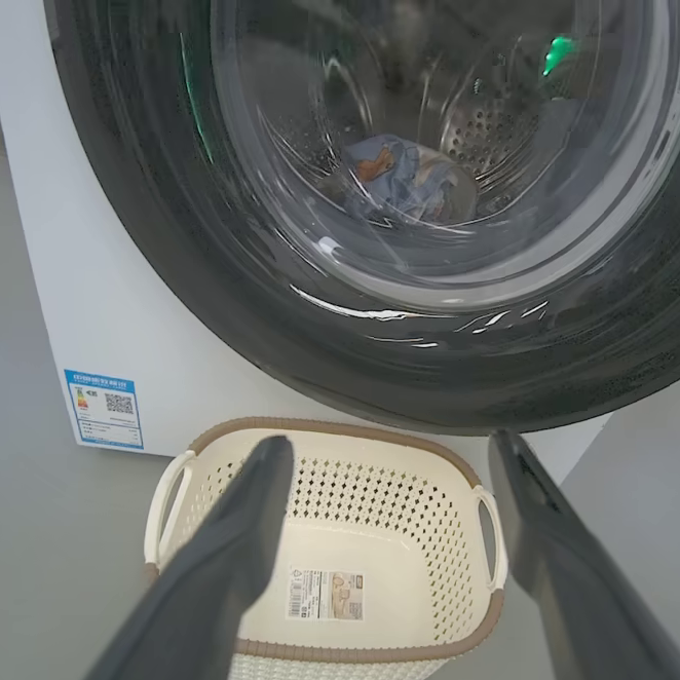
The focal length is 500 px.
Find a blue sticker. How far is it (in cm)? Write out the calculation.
Pixel: (103, 397)
Edge pixels: (74, 413), (138, 405)
Apparent span = √((138 - 74)² + (413 - 405)²) = 64 px
Real span ≈ 6.8 cm
Depth = focal length · real span / apparent span = 500 · 6.8 / 64 = 53.1 cm
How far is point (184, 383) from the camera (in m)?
0.486
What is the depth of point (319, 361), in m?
0.390
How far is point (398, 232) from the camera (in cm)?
45.4
